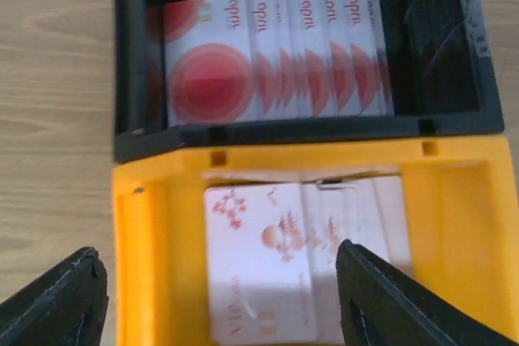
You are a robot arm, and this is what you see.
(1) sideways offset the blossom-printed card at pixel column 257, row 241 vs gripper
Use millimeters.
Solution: Right: 20 mm
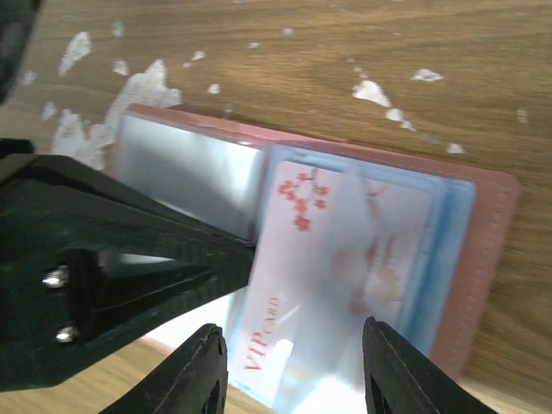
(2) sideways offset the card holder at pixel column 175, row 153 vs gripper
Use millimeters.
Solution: Left: 49 mm
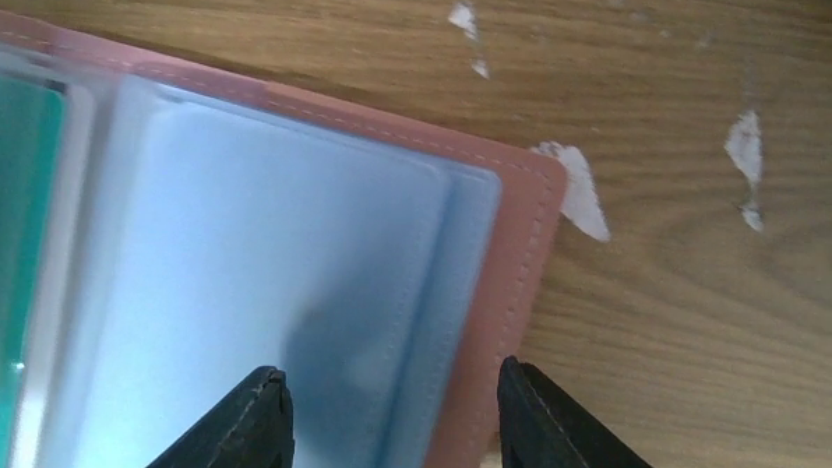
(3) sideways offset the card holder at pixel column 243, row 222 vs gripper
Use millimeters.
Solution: Left: 28 mm
